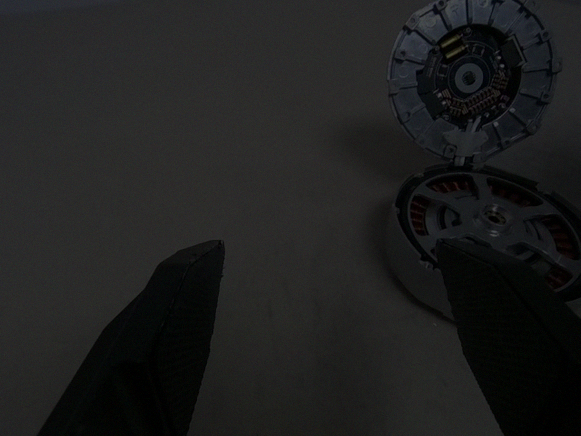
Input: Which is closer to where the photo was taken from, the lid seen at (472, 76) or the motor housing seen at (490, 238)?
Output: motor housing
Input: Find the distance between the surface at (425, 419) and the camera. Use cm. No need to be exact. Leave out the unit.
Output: 14
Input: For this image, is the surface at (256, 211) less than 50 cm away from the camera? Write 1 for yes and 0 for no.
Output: 1
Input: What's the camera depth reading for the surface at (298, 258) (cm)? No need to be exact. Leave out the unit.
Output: 19
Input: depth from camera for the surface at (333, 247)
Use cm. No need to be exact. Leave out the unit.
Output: 20
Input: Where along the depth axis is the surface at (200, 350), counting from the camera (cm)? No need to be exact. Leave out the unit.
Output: 8
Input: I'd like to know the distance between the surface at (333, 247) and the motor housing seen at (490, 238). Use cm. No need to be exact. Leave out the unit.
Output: 8
